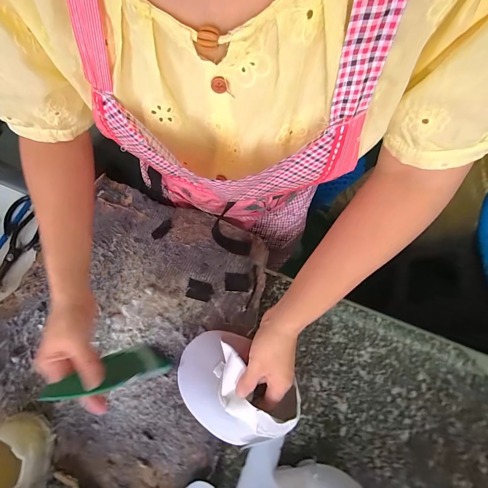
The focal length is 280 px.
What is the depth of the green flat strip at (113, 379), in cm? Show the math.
Endpoints: (37, 399), (168, 357)
Real size ~ 14.6 cm
Size in pixels = sqrt((168 - 37)**2 + (399 - 357)**2) = 138 px
Depth = focal length * real size / size in pixels = 280 * 14.6 / 138 = 29.6 cm
